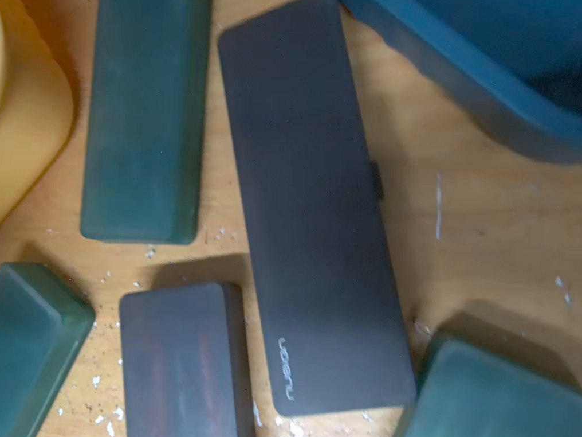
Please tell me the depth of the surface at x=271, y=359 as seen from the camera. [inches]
Roughly 7.3in.
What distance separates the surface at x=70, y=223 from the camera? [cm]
That's 25.8cm.
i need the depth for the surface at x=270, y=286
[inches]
7.5in or so.
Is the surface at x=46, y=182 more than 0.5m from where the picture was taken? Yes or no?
No.
